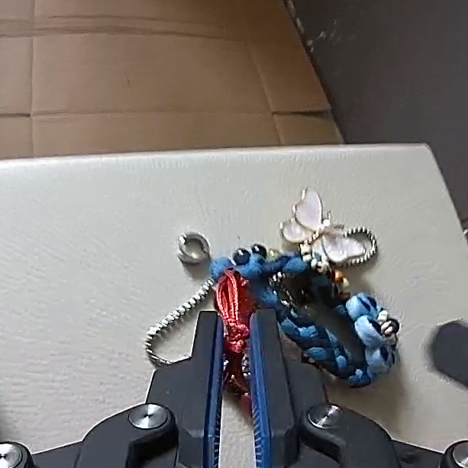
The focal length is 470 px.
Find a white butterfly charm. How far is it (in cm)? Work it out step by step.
Location: (307, 228)
Edge pixels: (293, 210), (360, 260)
Apparent size = sqrt((360 - 293)^2 + (260 - 210)^2) = 84 px
Physical size ≈ 4.0 cm
Distance from the camera = focal length * physical size / apparent size = 470 * 4.0 / 84 = 22.4 cm
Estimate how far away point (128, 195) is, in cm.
19.7
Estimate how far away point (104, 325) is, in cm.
17.0
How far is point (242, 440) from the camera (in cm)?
16.9
